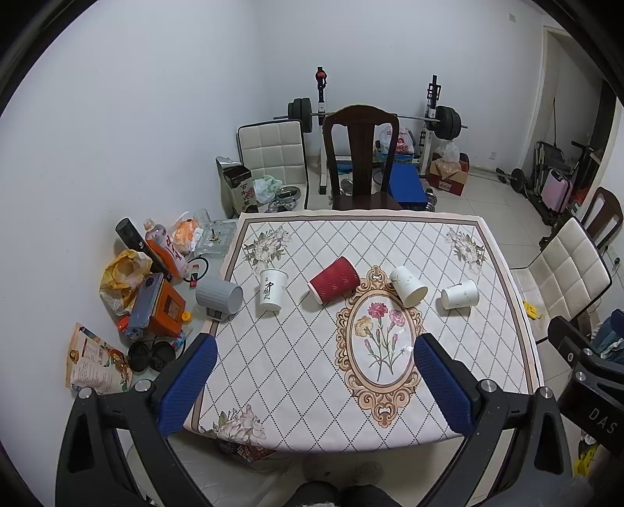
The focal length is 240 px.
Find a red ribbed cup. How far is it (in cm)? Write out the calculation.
Location: (334, 279)
Opposite edges: (315, 297), (354, 268)
Apparent span = √((354 − 315)² + (297 − 268)²) = 49 px
Actual span ≈ 11.3 cm
Depth = focal length × actual span / apparent span = 240 × 11.3 / 49 = 55.3 cm
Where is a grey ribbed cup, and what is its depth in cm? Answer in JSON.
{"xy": [219, 295], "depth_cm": 53.8}
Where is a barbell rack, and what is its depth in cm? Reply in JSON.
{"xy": [431, 97], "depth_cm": 152.3}
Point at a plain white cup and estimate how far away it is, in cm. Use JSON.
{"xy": [408, 285], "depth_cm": 52.7}
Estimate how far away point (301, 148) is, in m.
1.310
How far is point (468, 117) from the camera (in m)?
1.759
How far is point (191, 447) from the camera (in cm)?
48.9
